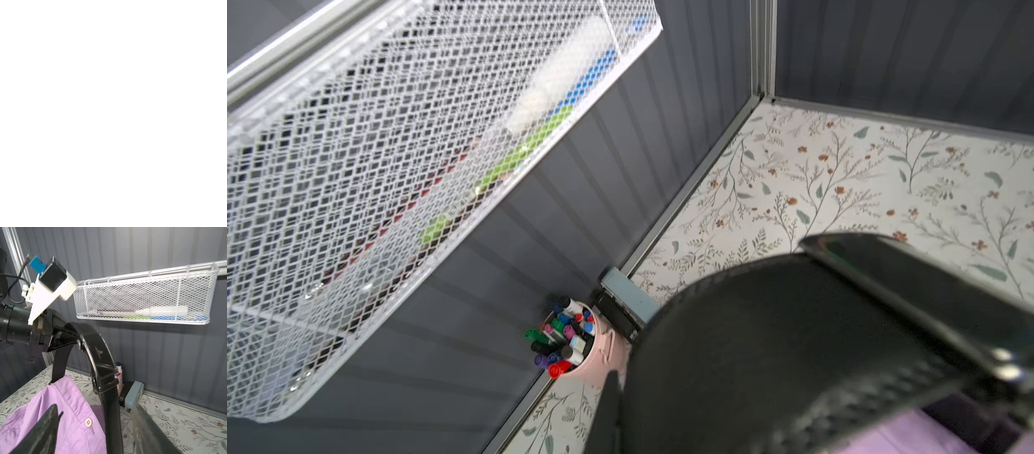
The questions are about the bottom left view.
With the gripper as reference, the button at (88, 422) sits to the left.
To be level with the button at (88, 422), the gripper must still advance 3.3in.
